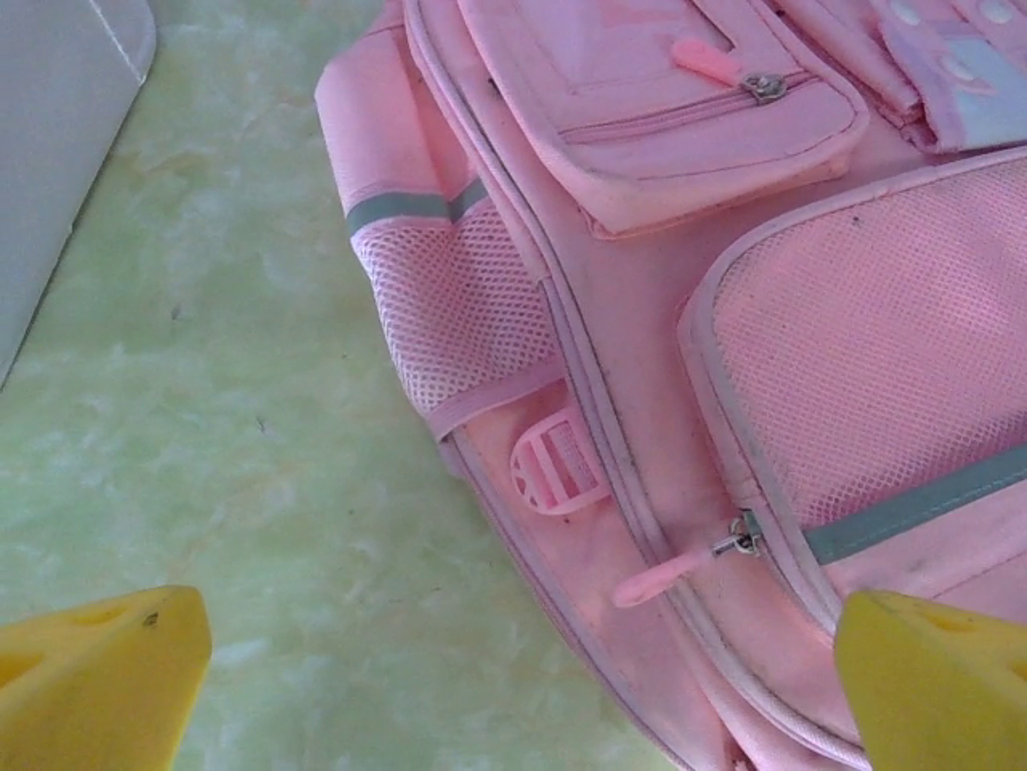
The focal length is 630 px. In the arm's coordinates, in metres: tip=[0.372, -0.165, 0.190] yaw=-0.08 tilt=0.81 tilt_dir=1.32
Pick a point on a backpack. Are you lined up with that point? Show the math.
Backpack: pixel (690, 249)
Spot straight below the gripper: (449, 571)
Offset right in the image ≈ 0.066 m
Offset up in the image ≈ 0.101 m
Image right, in the arm's axes = (cos(yaw), sin(yaw)) = (cos(-0.08), sin(-0.08)) = (0.997, -0.080)
Image up, in the arm's axes = (-sin(yaw), cos(yaw)) = (0.080, 0.997)
Move = offset right * image right + offset up * image up = 0.066 * (0.997, -0.080) + 0.101 * (0.080, 0.997) = (0.074, 0.095) m
New position = tip + move = (0.372, -0.165) + (0.074, 0.095) = (0.446, -0.070) m
Distance to move = sqrt(0.074^2 + 0.095^2) = 0.120 m
Lined up (within 0.02 m)? 0.120 >= 0.02, so no
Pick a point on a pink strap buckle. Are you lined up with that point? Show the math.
Pink strap buckle: pixel (554, 461)
Spot straight below the gripper: (449, 571)
Offset right in the image ≈ 0.032 m
Offset up in the image ≈ 0.039 m
Image right, in the arm's axes = (cos(yaw), sin(yaw)) = (cos(-0.08), sin(-0.08)) = (0.997, -0.080)
Image up, in the arm's axes = (-sin(yaw), cos(yaw)) = (0.080, 0.997)
Move = offset right * image right + offset up * image up = 0.032 * (0.997, -0.080) + 0.039 * (0.080, 0.997) = (0.035, 0.036) m
New position = tip + move = (0.372, -0.165) + (0.035, 0.036) = (0.407, -0.129) m
Distance to move = sqrt(0.035^2 + 0.036^2) = 0.050 m
Lined up (within 0.02 m)? 0.050 >= 0.02, so no
